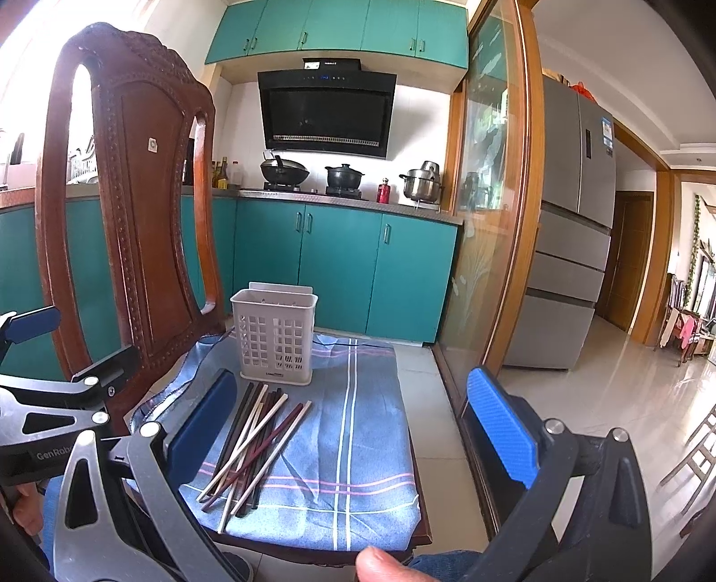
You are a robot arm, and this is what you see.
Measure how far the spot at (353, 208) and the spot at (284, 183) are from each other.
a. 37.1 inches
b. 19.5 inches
b
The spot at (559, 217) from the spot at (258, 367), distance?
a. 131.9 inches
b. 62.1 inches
b
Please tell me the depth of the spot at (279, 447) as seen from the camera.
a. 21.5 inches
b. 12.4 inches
b
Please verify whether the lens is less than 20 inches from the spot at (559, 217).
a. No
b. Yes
a
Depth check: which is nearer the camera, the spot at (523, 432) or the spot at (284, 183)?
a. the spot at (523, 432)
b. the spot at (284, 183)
a
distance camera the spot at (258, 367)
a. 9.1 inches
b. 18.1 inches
b
